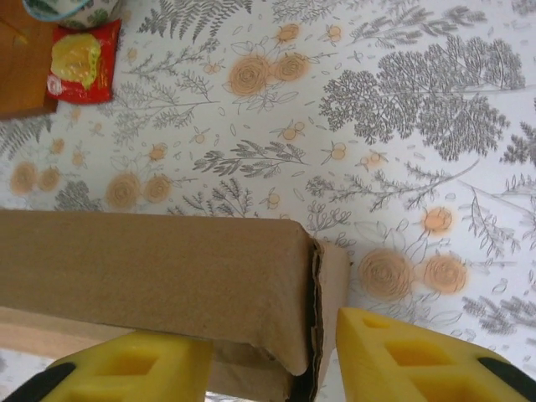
**With the camera held level facing south, which way from centre lies the bowl @ (75, 14), west or east?**
East

**With col = int(2 * x / width), which index would the red snack packet @ (80, 75) get, column 0 or column 1?**
Column 0

